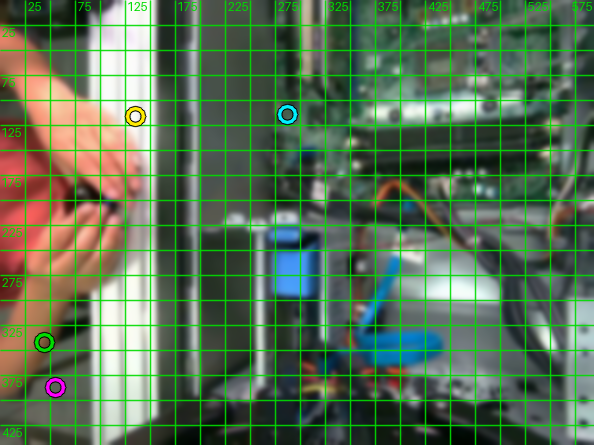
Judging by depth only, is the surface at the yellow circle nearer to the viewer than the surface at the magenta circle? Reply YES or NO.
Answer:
YES
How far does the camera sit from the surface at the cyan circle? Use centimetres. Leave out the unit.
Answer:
36.9
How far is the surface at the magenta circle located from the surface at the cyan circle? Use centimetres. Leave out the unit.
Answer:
179.8
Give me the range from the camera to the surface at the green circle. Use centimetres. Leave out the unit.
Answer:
54.4
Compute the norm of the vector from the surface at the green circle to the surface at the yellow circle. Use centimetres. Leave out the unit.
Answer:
36.6
